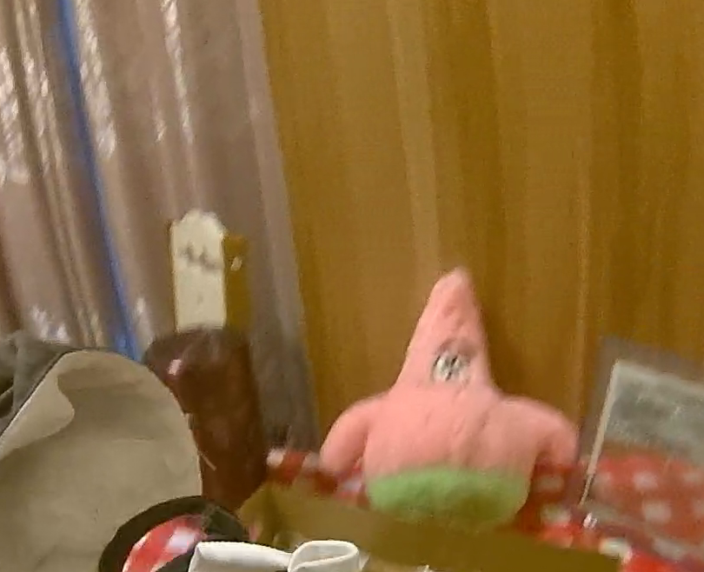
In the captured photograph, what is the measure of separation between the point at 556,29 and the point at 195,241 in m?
0.908

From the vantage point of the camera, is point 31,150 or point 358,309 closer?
point 358,309

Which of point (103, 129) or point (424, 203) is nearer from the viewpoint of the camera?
point (424, 203)

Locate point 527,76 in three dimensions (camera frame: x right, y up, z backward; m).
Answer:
(0.165, 0.205, -0.585)

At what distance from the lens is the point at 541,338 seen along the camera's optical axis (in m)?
0.658

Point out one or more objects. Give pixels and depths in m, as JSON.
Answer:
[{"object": "pink star plush", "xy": [443, 423], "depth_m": 0.552}, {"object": "mask", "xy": [104, 475], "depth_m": 0.193}, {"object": "open cardboard box", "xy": [487, 571], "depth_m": 0.500}]

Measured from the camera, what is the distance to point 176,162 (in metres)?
1.580

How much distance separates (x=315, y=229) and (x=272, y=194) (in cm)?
94.6

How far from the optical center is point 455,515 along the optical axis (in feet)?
1.773

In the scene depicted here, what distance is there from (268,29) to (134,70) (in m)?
1.086

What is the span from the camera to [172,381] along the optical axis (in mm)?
589

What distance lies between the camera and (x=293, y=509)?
58.2 cm

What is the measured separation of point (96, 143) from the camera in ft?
5.236

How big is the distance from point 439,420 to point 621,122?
13.24 inches

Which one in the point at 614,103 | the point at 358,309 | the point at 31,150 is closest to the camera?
the point at 614,103

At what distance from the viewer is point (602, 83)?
57.1 cm

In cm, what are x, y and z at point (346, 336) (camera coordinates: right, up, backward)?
(-0.6, -5.5, -70.4)

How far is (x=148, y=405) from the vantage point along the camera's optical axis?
201mm
